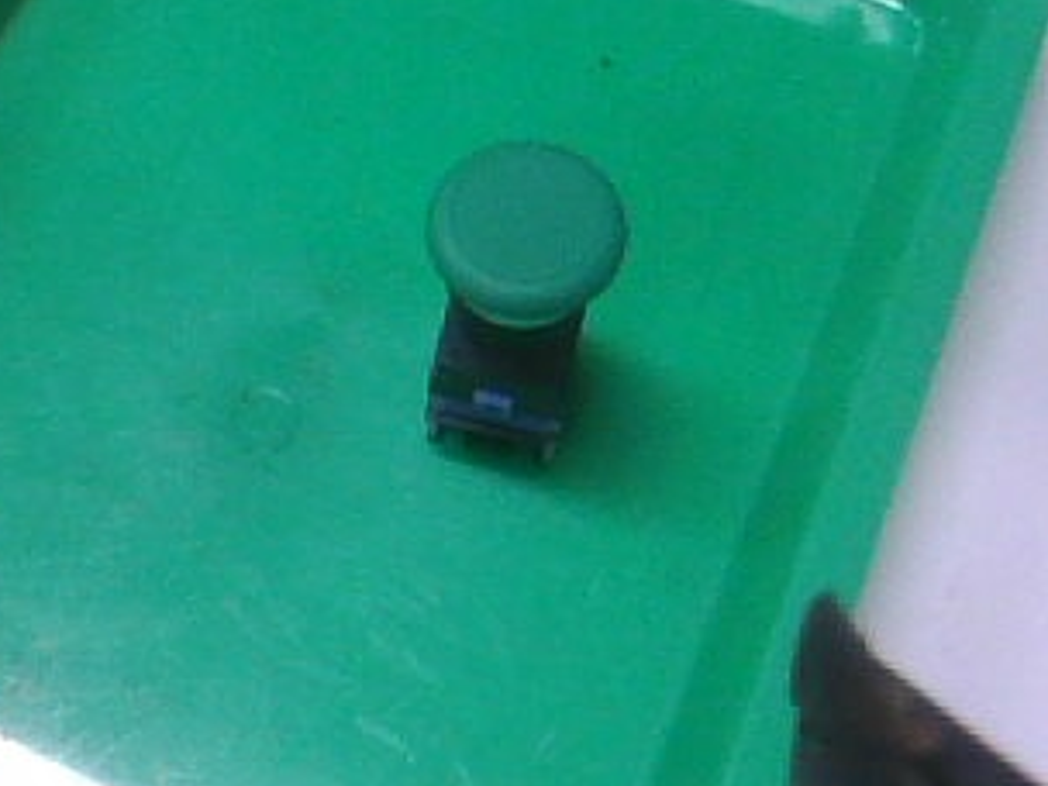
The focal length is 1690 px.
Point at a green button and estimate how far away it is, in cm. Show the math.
Pixel: (529, 222)
Endpoints: (459, 164), (590, 296)
Size in the image = √((590 - 459)² + (296 - 164)²) = 186 px
Real size ≈ 3.6 cm
Distance = focal length × real size / size in the image = 1690 × 3.6 / 186 = 32.7 cm
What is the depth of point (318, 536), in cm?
37.3
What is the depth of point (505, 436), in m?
0.37
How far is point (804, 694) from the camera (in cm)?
11.2
